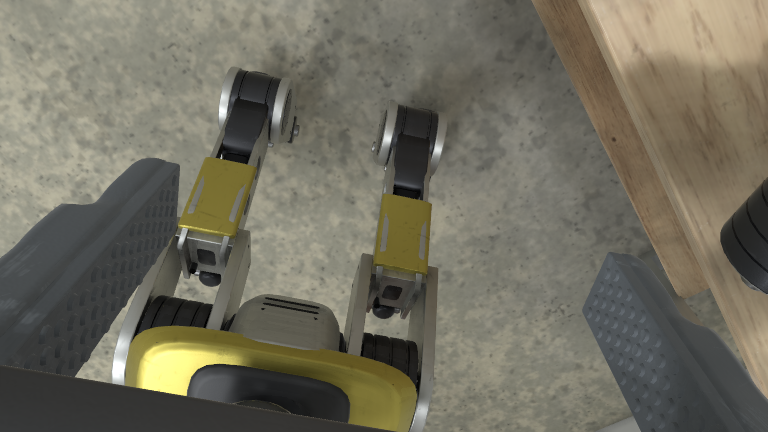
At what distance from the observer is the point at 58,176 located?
1430mm

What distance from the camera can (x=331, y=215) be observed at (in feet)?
4.826

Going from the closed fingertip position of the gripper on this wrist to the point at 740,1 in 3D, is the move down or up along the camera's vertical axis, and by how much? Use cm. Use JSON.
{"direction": "up", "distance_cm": 15.6}

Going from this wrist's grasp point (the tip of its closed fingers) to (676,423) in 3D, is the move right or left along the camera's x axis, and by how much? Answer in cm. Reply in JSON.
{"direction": "right", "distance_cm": 5.4}

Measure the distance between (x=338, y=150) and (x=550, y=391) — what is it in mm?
965

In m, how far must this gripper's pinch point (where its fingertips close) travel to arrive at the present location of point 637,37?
0.348

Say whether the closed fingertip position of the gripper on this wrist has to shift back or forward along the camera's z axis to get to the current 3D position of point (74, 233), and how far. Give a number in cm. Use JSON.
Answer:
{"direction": "back", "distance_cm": 4.7}

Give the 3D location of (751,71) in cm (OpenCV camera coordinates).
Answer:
(27.0, -10.6, 42.9)

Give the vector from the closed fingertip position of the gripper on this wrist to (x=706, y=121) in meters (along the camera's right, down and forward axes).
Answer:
(0.244, -0.079, 0.293)

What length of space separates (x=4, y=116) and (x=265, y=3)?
682mm

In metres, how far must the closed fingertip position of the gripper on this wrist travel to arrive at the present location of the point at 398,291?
0.598

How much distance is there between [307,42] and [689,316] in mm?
1028

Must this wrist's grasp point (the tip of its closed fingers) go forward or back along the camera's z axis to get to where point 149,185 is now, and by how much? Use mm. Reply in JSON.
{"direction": "back", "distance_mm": 23}

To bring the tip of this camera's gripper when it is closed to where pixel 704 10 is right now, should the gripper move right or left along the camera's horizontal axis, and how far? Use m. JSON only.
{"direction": "right", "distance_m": 0.223}

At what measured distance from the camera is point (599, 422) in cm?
178.1

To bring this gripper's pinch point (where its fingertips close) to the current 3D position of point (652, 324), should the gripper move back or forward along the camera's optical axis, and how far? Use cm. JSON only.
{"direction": "back", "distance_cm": 2.6}

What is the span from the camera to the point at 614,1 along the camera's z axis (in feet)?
1.338

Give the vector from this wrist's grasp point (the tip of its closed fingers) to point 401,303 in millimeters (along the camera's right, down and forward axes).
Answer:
(21, 109, 620)

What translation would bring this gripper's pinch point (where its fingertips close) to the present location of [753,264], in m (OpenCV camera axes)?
(0.187, 0.018, 0.146)

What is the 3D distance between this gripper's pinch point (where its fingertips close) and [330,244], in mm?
1365
